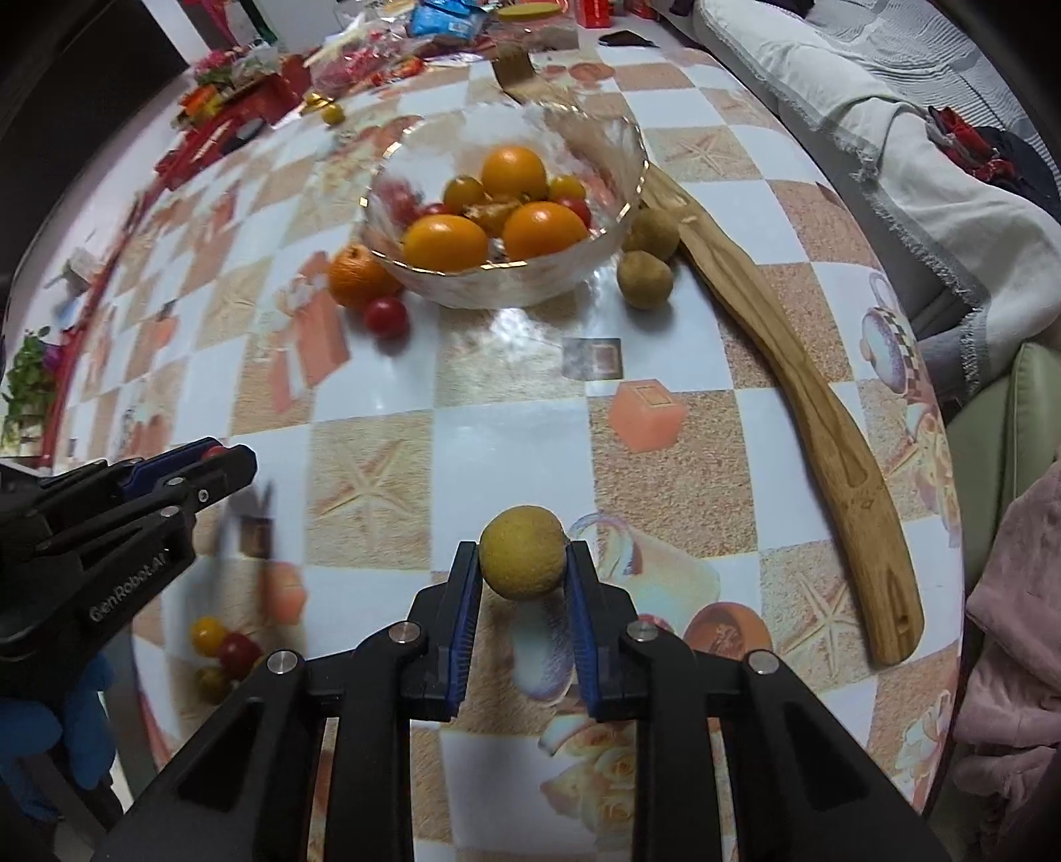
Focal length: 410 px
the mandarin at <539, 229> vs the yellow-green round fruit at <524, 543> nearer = yellow-green round fruit
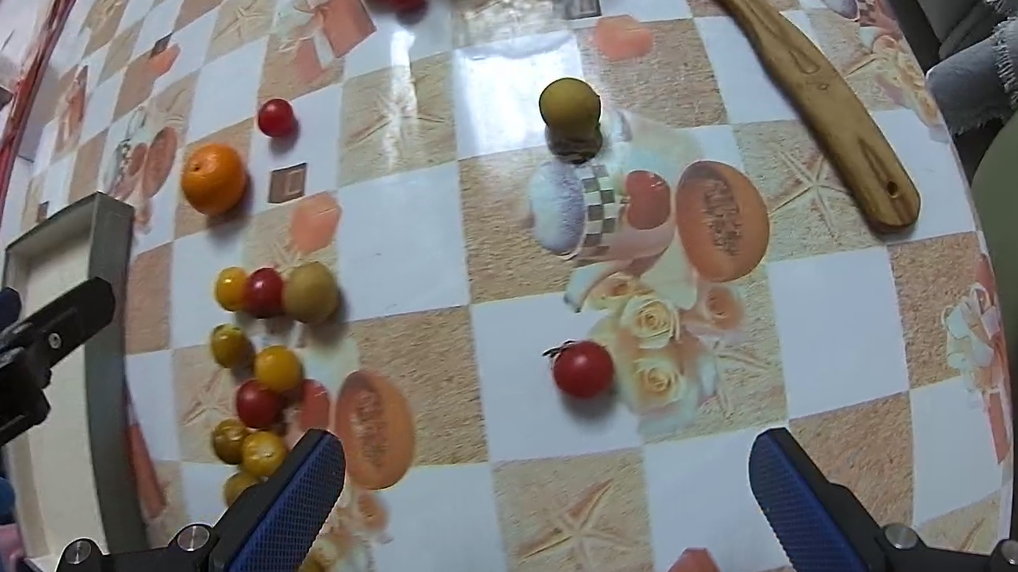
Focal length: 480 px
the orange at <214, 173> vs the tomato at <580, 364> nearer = tomato
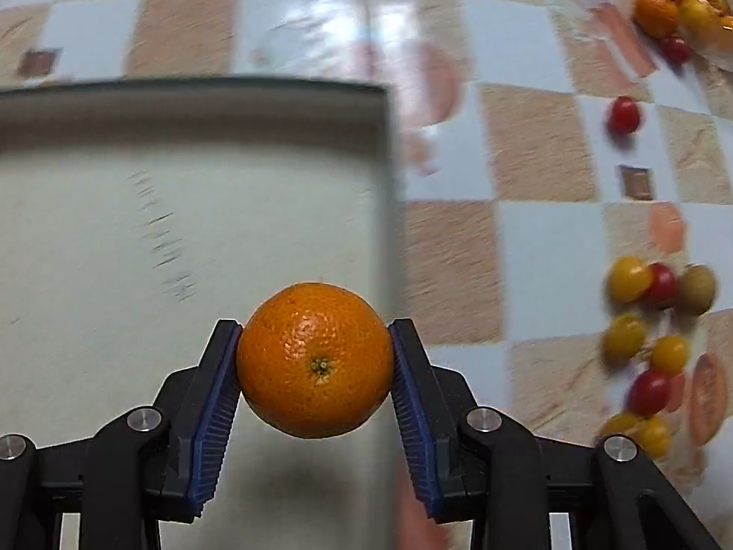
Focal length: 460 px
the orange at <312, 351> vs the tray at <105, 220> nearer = orange
